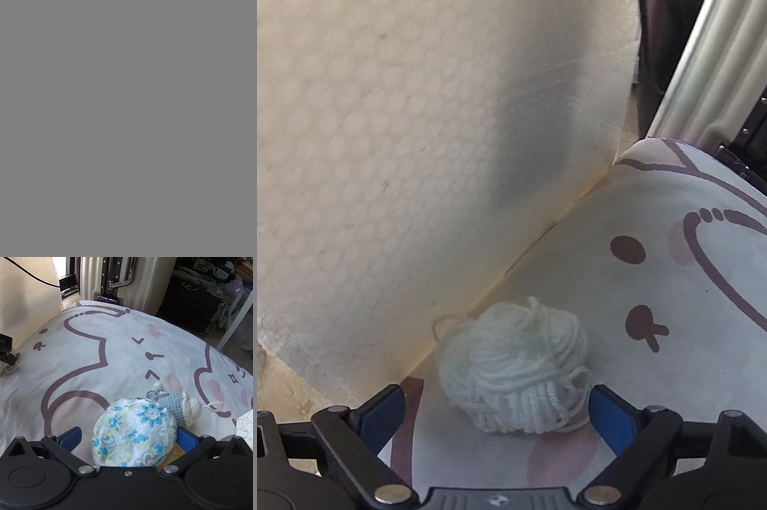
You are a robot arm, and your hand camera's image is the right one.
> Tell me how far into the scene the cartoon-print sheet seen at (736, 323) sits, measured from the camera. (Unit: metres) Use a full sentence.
The estimated depth of the cartoon-print sheet seen at (736, 323) from the camera is 0.204 metres.
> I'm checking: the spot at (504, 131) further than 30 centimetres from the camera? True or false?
false
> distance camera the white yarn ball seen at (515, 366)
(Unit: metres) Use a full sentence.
Seen from the camera, the white yarn ball seen at (515, 366) lies at a depth of 0.128 metres.
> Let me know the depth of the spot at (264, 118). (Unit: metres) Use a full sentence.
Measured from the camera, the spot at (264, 118) is 0.069 metres away.
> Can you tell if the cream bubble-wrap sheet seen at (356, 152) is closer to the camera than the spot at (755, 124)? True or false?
true
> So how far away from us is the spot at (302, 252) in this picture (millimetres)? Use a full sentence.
In this image, the depth of the spot at (302, 252) is roughly 99 millimetres.
